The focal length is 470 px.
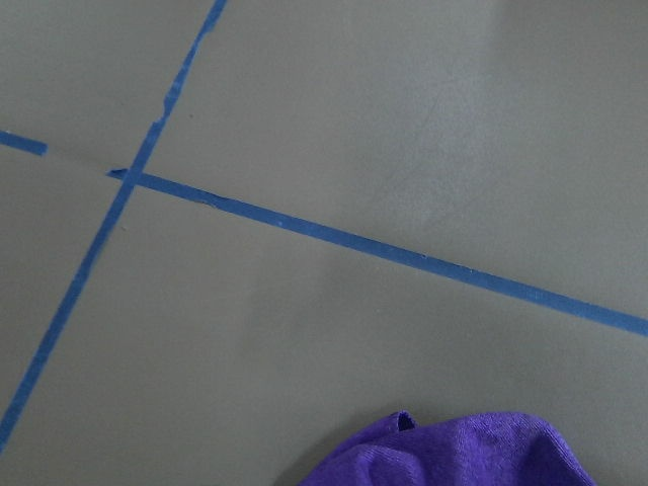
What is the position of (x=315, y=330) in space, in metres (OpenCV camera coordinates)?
(-0.006, 0.055, 0.290)

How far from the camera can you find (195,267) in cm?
30.6

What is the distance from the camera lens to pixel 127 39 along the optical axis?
0.366 metres

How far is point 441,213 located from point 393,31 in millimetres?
150

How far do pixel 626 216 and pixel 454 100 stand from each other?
0.136 m

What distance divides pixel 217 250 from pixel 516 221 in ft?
0.646

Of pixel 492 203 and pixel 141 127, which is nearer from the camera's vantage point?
pixel 492 203

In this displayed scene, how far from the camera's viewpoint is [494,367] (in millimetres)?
278

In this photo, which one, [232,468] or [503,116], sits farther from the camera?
[503,116]

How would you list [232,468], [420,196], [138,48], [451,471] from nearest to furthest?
[451,471], [232,468], [420,196], [138,48]

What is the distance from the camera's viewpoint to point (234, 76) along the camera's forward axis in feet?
1.148

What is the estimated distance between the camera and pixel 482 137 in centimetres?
32.4

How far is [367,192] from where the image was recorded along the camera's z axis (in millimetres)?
316

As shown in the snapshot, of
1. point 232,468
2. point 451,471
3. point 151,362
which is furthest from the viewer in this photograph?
point 151,362

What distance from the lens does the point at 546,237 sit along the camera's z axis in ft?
0.984

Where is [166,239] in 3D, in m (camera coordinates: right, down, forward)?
(-0.106, -0.001, 0.313)

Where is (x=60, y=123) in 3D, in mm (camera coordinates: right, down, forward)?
(-196, -88, 346)

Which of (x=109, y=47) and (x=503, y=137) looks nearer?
(x=503, y=137)

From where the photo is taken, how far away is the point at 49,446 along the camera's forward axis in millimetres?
277

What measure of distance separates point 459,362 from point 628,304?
0.361ft

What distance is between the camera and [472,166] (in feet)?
1.042

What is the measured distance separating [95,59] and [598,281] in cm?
39.2

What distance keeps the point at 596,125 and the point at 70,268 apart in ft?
1.213
